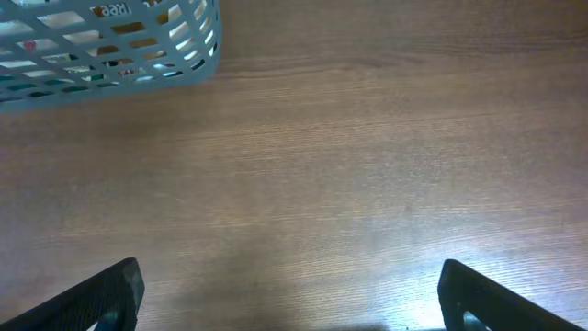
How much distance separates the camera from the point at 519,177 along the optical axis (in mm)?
346

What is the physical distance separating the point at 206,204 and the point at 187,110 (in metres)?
0.12

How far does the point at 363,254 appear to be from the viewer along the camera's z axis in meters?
0.33

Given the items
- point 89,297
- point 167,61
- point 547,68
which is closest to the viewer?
point 89,297

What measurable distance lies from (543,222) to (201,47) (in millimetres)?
422

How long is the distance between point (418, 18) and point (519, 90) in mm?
154

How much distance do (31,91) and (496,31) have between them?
55.1 cm

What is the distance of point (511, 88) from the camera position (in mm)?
366

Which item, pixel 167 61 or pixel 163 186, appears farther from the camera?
pixel 163 186

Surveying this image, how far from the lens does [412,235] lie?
0.34m

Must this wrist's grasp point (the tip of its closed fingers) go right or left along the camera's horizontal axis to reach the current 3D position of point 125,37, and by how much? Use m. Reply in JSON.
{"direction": "left", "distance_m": 0.136}

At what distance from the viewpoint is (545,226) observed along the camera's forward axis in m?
0.34

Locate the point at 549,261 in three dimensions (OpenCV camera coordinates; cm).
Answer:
(28.7, 10.8, 32.8)

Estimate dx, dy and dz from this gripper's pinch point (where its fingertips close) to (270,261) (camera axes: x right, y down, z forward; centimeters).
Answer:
(-2.3, 7.3, 23.8)

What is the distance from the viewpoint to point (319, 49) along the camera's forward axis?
0.38 meters

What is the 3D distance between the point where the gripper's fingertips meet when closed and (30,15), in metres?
0.25

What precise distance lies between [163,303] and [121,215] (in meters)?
0.11

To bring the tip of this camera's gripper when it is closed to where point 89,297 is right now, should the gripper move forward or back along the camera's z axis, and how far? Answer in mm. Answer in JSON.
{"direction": "back", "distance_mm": 24}

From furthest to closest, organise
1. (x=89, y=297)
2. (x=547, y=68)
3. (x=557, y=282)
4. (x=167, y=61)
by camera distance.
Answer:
(x=547, y=68) > (x=557, y=282) > (x=167, y=61) > (x=89, y=297)

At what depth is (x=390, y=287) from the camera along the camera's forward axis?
1.068 feet

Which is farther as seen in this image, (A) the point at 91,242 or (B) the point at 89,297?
(A) the point at 91,242

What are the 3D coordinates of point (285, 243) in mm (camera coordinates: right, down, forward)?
(-7, 89, 336)

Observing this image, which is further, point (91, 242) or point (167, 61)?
point (91, 242)

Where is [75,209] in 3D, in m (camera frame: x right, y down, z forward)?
(-0.253, 0.052, 0.347)

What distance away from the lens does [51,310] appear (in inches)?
2.49

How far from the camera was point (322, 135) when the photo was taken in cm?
35.8

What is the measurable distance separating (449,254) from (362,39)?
0.915 ft
